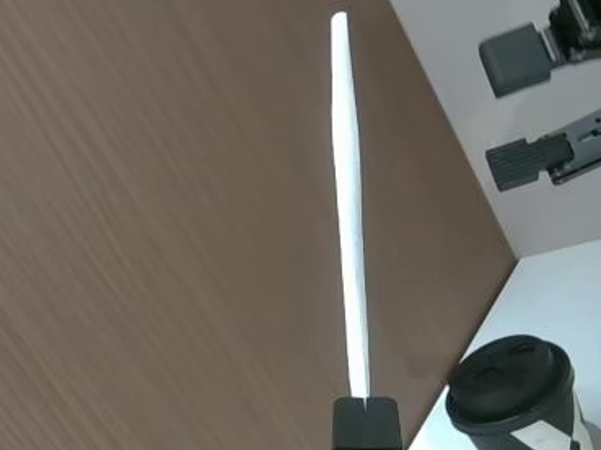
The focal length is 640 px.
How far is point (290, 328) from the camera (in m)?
0.52
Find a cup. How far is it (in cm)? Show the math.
Position in the image: (510, 397)
Edges: (474, 443), (580, 414)
Span in the image = √((580 − 474)² + (443 − 414)²) = 110 px
Real span ≈ 7.0 cm
Distance from the camera = focal length × real span / span in the image = 640 × 7.0 / 110 = 40.7 cm
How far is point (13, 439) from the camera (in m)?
0.35
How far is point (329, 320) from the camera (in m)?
0.56
